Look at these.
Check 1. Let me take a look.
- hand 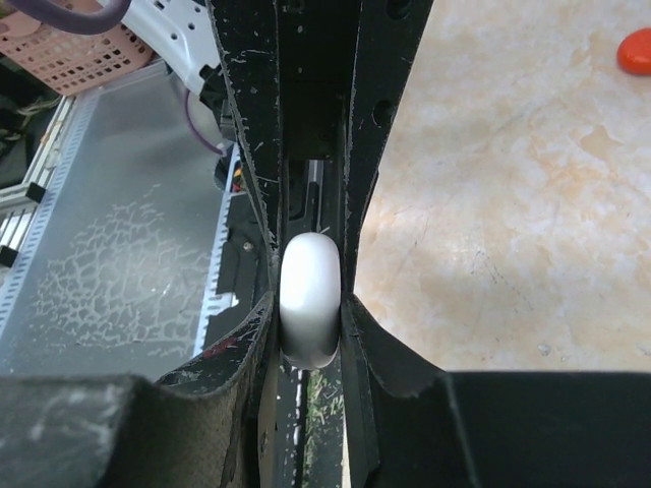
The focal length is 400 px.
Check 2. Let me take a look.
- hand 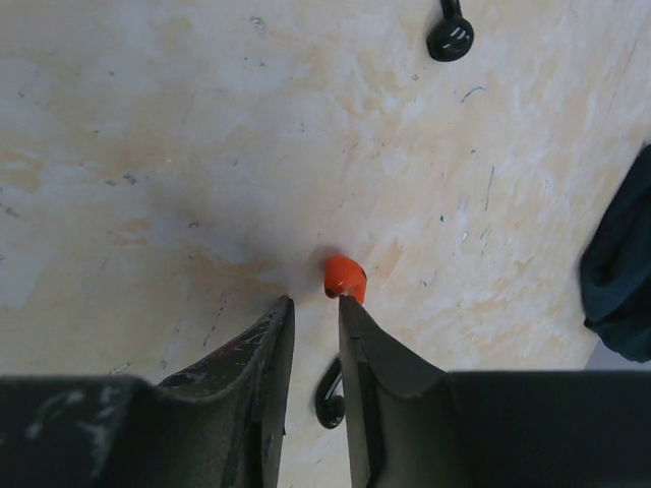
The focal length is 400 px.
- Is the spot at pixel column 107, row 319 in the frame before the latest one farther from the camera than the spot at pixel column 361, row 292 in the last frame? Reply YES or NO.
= YES
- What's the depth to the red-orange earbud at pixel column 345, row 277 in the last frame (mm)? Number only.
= 146
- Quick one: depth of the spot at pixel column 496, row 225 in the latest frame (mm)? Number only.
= 229
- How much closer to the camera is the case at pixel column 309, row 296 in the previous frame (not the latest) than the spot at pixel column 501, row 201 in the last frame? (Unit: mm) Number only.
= 95
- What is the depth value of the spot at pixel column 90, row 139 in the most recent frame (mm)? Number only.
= 95
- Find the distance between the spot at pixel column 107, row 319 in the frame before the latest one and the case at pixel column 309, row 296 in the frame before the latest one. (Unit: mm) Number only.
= 455
